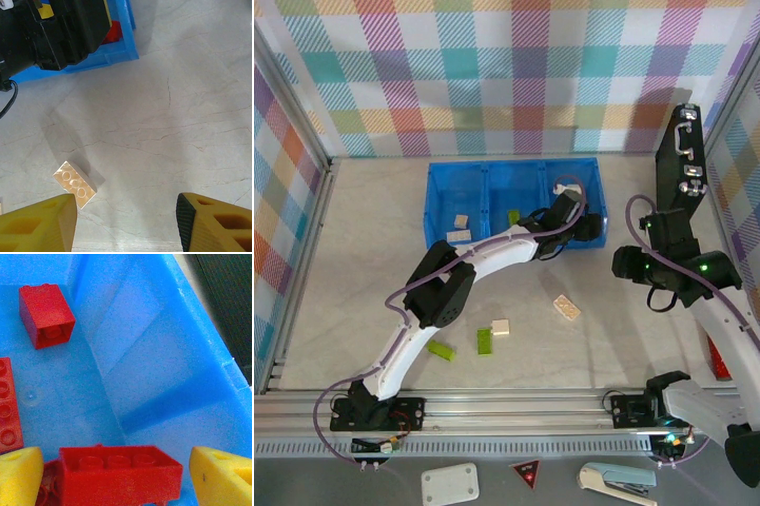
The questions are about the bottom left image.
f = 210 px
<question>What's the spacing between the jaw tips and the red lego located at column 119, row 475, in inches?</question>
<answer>about 0.4 inches</answer>
